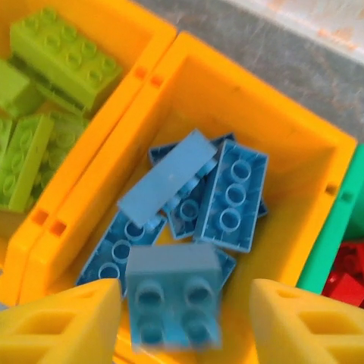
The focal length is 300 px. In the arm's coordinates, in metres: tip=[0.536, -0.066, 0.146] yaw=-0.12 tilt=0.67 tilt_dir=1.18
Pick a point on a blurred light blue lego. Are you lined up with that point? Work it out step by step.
Blurred light blue lego: at (174, 292)
Going straight down, the gripper lands at: (184, 292)
Error right in the image ≈ -0.003 m
Error up in the image ≈ 0.001 m
Image right, in the arm's axes = (cos(yaw), sin(yaw)) = (cos(-0.12), sin(-0.12)) = (0.993, -0.120)
Image up, in the arm's axes = (-sin(yaw), cos(yaw)) = (0.120, 0.993)
Move = error right × image right + error up × image up = -0.003 × (0.993, -0.120) + 0.001 × (0.120, 0.993) = (-0.003, 0.001) m
Goal = tip + move = (0.536, -0.066) + (-0.003, 0.001) = (0.533, -0.065) m
Length of the move = √((-0.003)² + 0.001²) = 0.003 m
Lined up (within 0.02 m)? 0.003 < 0.02, so yes
